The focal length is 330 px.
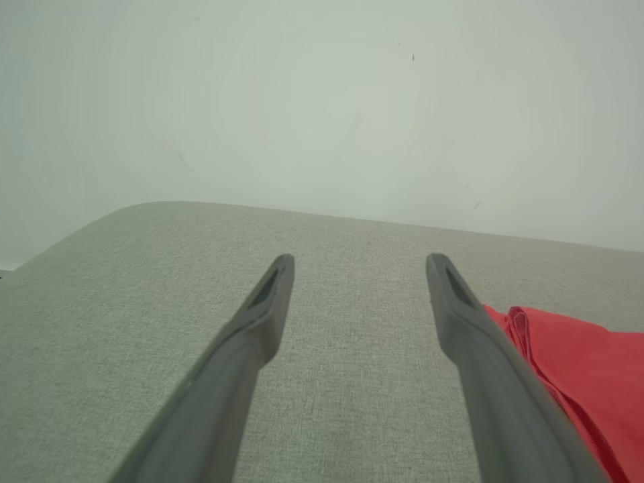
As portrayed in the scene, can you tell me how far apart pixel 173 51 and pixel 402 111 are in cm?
39.7

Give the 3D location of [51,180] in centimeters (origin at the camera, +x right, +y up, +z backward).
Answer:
(-52.4, 11.9, -67.1)

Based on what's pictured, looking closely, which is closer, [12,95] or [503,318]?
[503,318]

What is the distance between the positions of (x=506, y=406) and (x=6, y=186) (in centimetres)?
91.3

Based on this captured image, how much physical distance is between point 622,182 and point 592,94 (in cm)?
19.8

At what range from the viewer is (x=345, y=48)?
21.55 inches

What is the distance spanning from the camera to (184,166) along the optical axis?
2.125 feet

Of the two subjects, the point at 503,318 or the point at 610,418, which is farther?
the point at 503,318

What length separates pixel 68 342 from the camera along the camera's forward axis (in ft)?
0.828

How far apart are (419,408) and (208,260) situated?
248mm

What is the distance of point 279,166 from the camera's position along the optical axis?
0.637 meters

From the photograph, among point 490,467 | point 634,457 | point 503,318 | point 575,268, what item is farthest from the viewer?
point 575,268

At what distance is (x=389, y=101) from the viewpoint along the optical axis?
57.4 cm

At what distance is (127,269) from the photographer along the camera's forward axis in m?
0.336

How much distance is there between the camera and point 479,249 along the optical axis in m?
0.414

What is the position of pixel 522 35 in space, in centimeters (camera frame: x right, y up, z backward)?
(33.5, 34.6, -51.3)

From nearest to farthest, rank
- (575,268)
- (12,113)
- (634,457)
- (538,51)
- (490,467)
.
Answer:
(490,467) < (634,457) < (575,268) < (538,51) < (12,113)

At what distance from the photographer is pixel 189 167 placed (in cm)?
64.8

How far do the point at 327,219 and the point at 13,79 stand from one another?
609 millimetres

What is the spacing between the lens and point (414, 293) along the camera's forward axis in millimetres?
311

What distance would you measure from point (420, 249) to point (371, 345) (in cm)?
18.3

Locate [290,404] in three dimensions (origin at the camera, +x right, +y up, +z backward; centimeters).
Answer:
(-2.0, -10.7, -21.1)

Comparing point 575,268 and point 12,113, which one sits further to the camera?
point 12,113
